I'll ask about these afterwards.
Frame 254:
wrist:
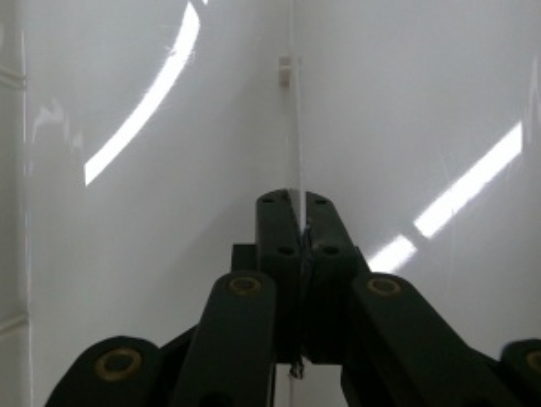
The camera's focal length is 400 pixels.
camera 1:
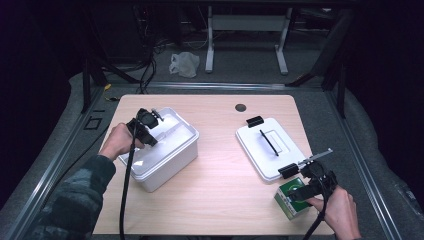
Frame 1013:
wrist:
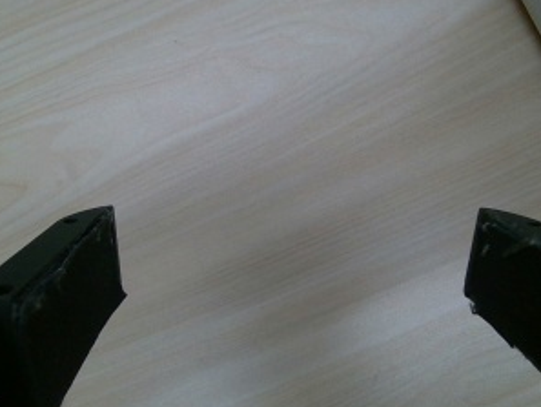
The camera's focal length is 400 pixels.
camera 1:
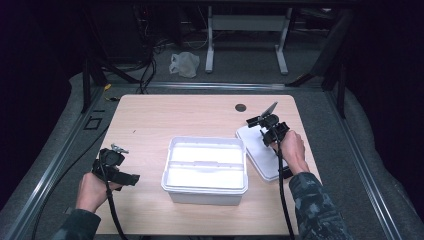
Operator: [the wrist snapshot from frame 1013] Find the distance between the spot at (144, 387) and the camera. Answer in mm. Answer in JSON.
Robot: {"value_mm": 175}
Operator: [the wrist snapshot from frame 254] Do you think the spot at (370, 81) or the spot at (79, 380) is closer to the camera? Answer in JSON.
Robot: {"value": "spot at (79, 380)"}
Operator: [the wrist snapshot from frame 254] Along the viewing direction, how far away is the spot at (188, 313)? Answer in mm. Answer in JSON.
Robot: {"value_mm": 178}
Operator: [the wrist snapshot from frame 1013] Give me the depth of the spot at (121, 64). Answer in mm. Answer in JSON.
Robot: {"value_mm": 195}
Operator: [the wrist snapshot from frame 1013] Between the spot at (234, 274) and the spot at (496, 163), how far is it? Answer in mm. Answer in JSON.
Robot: {"value_mm": 129}
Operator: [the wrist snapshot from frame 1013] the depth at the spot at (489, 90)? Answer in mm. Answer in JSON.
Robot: {"value_mm": 186}
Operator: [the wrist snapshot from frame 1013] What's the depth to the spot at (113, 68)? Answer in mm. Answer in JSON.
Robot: {"value_mm": 195}
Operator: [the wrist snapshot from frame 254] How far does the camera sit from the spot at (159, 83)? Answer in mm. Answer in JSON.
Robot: {"value_mm": 175}
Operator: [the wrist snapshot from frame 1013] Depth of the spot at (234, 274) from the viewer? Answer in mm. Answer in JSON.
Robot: {"value_mm": 180}
